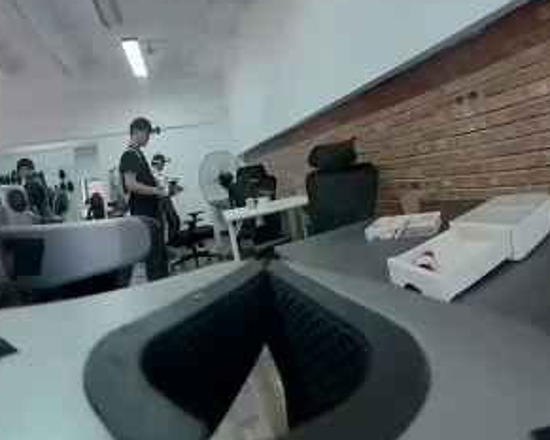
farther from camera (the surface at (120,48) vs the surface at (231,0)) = surface at (120,48)
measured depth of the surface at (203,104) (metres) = 4.72
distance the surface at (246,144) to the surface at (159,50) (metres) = 2.04
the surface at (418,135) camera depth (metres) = 1.32
